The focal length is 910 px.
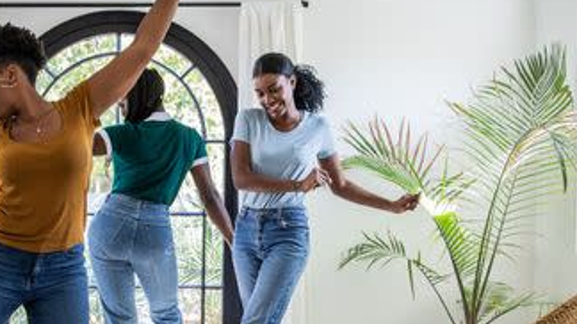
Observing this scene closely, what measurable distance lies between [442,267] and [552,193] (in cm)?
67

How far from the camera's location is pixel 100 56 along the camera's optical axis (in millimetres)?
4629

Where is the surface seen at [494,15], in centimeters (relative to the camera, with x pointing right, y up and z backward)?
(102, 73, -478)

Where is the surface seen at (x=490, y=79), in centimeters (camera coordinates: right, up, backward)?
(100, 41, -477)

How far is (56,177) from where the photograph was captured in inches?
96.4

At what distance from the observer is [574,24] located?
443 cm

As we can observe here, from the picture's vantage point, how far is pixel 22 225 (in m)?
2.46

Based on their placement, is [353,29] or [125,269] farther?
[353,29]

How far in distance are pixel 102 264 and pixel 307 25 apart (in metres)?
1.73

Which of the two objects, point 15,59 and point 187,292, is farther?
point 187,292

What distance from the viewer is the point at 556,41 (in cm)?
458

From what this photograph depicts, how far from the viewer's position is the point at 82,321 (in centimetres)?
258

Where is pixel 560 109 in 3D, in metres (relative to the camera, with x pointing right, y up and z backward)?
(1.17, 0.22, -4.16)

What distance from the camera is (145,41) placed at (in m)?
2.46

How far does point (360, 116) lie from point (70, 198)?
2400 millimetres

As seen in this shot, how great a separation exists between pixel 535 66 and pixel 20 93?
8.06 feet

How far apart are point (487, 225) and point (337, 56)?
1147mm

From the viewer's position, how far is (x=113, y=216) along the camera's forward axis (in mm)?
3552

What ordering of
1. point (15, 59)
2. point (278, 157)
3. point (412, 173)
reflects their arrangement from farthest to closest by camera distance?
1. point (412, 173)
2. point (278, 157)
3. point (15, 59)

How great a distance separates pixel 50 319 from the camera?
8.29ft

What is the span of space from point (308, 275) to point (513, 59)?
58.6 inches

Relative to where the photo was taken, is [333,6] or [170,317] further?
[333,6]

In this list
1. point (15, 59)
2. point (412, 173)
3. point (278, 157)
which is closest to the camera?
point (15, 59)
